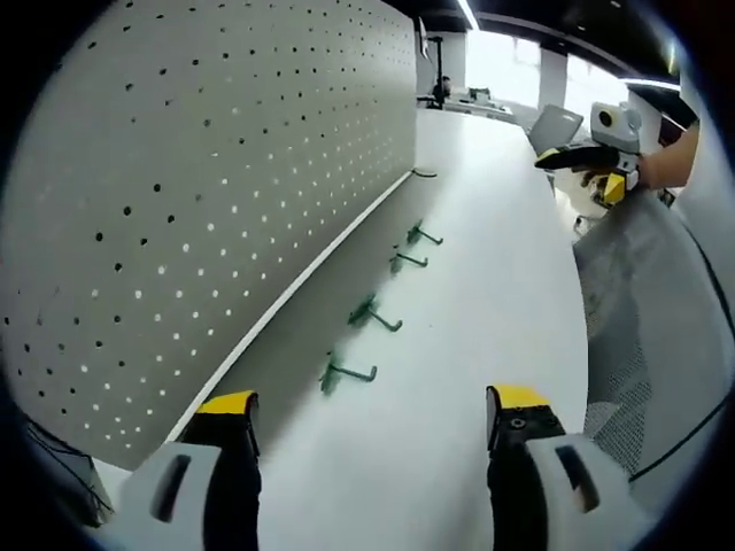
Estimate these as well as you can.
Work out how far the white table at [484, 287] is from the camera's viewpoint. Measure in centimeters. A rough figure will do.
About 27 centimeters.
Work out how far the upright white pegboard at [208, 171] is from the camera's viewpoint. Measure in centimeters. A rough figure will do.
About 14 centimeters.
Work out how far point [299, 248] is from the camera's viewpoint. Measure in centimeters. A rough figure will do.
About 27 centimeters.
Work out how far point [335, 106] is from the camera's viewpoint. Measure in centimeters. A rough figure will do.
About 23 centimeters.
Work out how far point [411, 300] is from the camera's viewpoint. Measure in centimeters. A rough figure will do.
About 26 centimeters.
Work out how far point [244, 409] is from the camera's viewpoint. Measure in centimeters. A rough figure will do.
About 8 centimeters.
